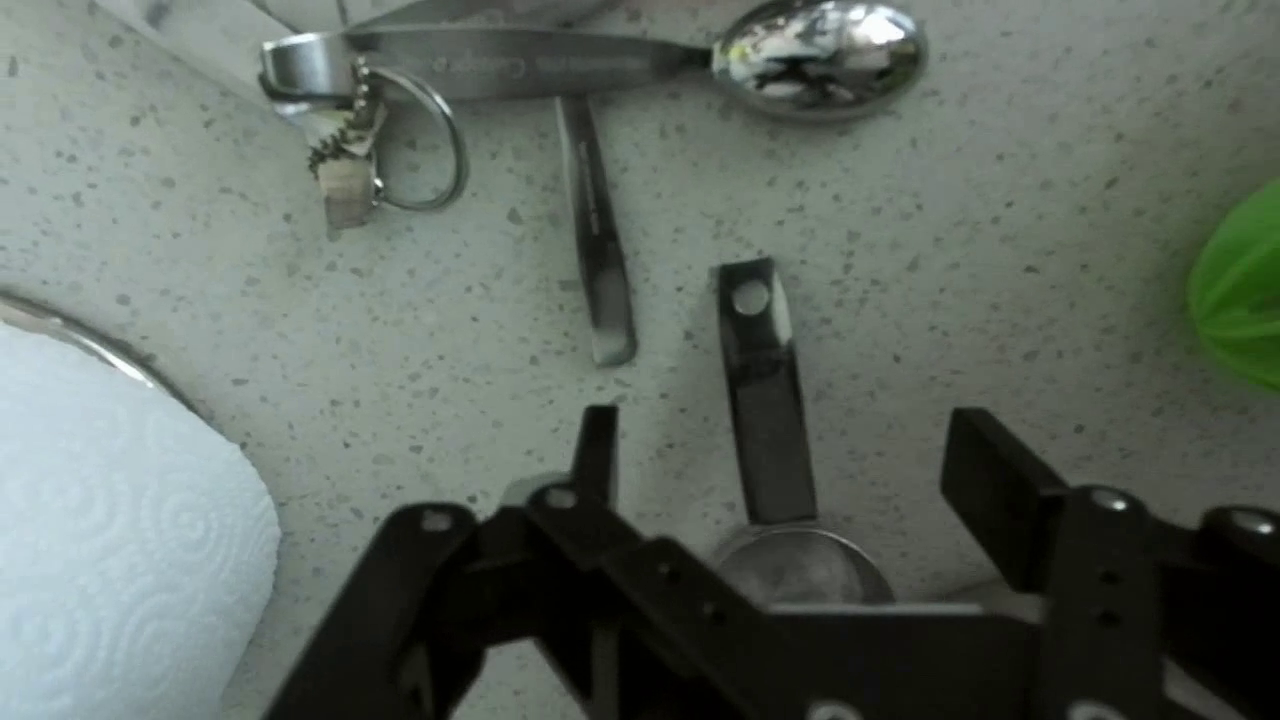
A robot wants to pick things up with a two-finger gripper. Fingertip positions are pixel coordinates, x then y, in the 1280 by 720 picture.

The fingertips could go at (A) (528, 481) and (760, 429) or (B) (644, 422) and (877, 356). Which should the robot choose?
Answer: B

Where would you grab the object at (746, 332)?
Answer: [[691, 432], [840, 400]]

